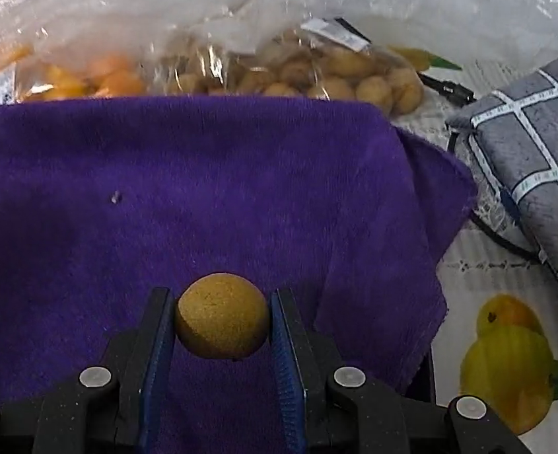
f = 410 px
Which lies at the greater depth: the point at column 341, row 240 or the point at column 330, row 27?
The point at column 330, row 27

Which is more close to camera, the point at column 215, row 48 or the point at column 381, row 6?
The point at column 381, row 6

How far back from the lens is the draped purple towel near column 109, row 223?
0.177 m

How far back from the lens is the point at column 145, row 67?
0.215 m

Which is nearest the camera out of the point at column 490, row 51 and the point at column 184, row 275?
The point at column 184, row 275

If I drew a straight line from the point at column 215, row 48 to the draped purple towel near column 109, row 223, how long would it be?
0.111 m

